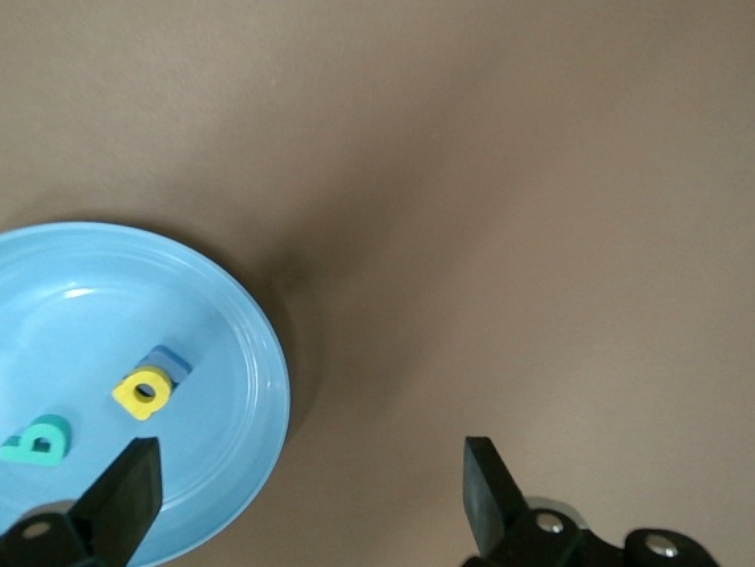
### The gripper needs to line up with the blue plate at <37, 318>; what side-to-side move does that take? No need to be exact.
Roughly 0.15 m left.

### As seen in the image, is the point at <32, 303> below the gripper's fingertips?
No.

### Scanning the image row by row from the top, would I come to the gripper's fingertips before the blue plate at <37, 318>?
No.

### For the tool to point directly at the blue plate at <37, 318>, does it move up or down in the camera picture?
Up, as the camera sees it.

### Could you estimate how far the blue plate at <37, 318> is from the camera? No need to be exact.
0.26 m from the camera.

